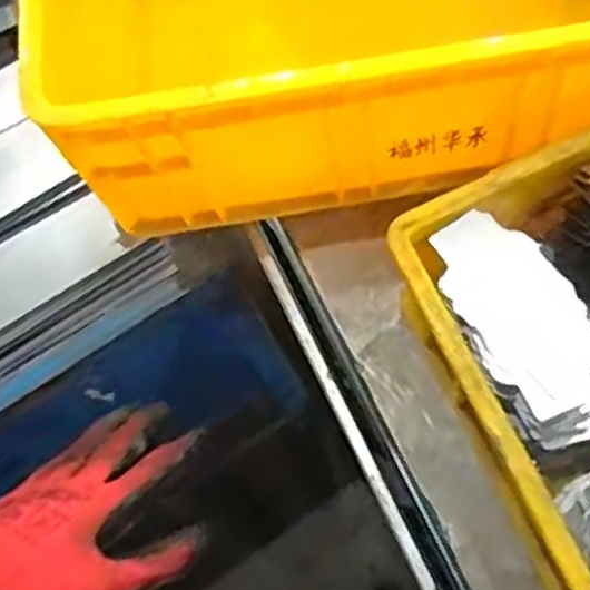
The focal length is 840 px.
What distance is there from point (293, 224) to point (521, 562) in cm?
29.0

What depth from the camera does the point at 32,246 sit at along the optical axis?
1169 mm

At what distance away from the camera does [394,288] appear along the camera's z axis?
626 millimetres

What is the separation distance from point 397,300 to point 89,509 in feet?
0.897

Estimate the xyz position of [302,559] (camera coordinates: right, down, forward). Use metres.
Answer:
(0.016, 0.393, 1.314)

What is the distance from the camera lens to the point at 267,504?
49.59 inches

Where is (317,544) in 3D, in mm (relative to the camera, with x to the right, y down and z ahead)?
(39, 374, 1317)

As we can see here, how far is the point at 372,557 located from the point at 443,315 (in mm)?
909

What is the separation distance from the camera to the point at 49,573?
0.409 metres

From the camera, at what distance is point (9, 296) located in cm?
117.5

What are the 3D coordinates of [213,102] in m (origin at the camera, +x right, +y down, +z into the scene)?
(-0.047, -0.112, 0.489)

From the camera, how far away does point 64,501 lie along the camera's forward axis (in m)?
0.442

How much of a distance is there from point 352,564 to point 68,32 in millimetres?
981

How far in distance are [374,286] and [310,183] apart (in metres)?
0.092

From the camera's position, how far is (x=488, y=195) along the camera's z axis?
19.88 inches

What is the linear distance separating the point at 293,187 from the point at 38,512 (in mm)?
298

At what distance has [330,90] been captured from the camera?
19.53 inches

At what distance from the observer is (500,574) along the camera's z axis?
55.4 centimetres

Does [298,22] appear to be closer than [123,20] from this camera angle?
No
